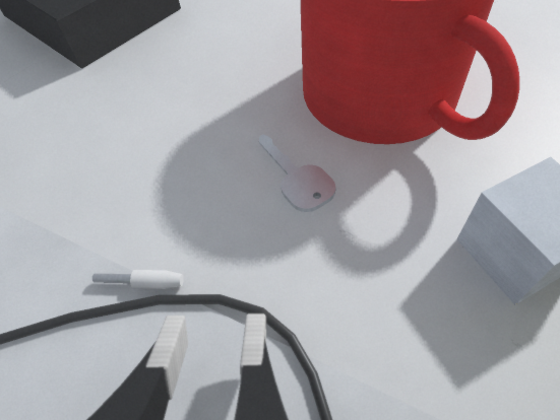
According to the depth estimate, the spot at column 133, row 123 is 25 centimeters from the camera.
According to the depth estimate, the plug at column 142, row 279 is 18 centimeters from the camera.
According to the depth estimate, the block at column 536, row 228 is 15 centimeters from the camera.
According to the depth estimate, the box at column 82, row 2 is 26 centimeters from the camera.
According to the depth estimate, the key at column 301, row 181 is 21 centimeters from the camera.
